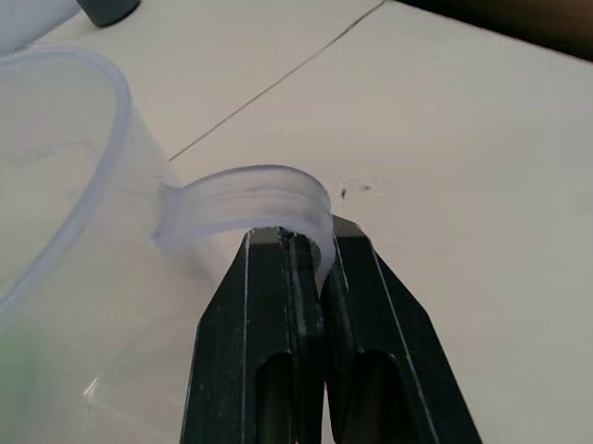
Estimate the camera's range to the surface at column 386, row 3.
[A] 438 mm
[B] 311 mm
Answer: [B] 311 mm
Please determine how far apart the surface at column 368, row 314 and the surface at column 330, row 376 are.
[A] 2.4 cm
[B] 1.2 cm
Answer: [B] 1.2 cm
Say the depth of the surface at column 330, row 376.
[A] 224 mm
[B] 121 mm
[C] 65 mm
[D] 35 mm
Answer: [C] 65 mm
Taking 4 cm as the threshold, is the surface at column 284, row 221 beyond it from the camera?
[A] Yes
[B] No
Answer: [A] Yes
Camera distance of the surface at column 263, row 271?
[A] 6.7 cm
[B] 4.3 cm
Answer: [A] 6.7 cm
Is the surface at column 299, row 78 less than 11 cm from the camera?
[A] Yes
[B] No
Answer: [B] No
